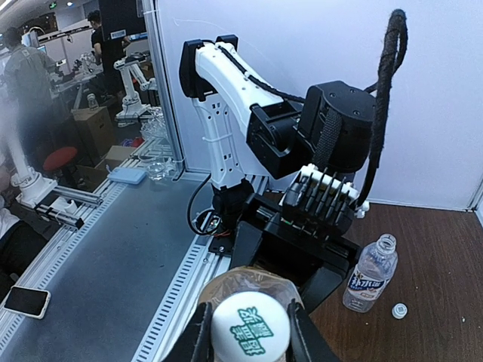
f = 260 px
Euclidean distance to the bottle at pixel x=374, y=271 from fingertips: 33.8 cm
range to the white cap at pixel x=250, y=323 from gripper tips: 1.6 cm
